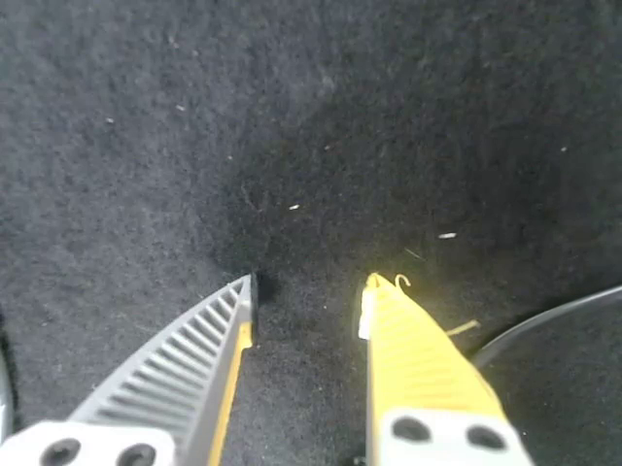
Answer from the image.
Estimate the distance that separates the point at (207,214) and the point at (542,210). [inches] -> approx. 3.2 inches
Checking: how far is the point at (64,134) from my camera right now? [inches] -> approx. 3.8 inches
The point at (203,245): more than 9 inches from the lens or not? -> no
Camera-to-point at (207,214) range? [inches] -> approx. 4.2 inches
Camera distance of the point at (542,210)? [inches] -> approx. 4.3 inches
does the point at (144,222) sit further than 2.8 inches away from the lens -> yes
